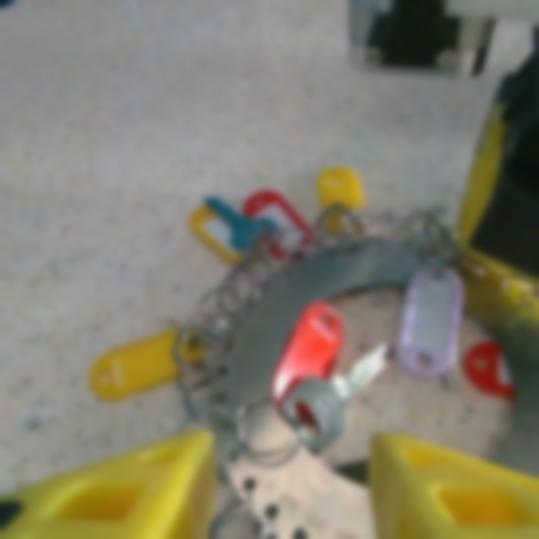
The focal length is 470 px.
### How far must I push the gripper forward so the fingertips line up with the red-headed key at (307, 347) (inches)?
3.3

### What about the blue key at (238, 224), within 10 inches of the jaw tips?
Yes.

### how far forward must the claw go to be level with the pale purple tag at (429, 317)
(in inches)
3.8

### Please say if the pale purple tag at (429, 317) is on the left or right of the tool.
right

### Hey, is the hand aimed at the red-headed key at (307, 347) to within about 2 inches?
Yes.

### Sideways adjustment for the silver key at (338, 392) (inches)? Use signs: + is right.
0.7

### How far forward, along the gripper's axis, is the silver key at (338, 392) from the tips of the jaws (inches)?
2.8

